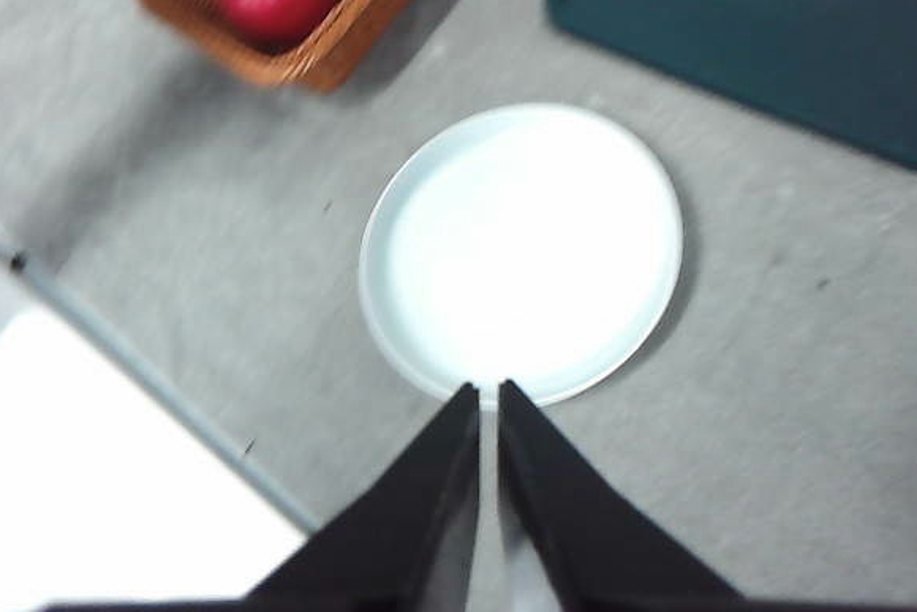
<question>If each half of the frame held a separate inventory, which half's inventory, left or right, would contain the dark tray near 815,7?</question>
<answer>right</answer>
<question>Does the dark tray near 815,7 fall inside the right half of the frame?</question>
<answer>yes</answer>
